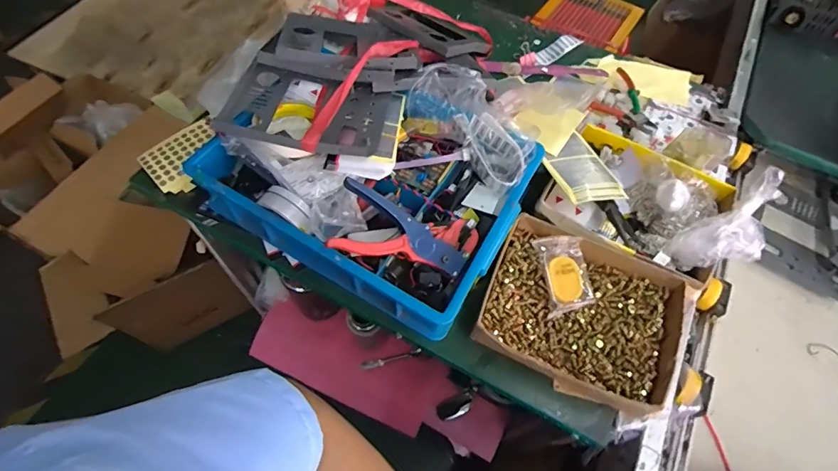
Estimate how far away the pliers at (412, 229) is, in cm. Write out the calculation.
Edges: (332, 238), (457, 276)
Physical size across the view ~ 14.6 cm
Size in pixels = sqrt((457 - 332)**2 + (276 - 238)**2) = 131 px
Focal length ~ 440 px
Distance from the camera = focal length * physical size / size in pixels = 440 * 14.6 / 131 = 49.0 cm
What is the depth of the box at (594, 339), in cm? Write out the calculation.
Edges: (488, 282), (682, 356)
Physical size across the view ~ 24.5 cm
Size in pixels = sqrt((682 - 488)**2 + (356 - 282)**2) = 208 px
Distance from the camera = focal length * physical size / size in pixels = 440 * 24.5 / 208 = 51.8 cm
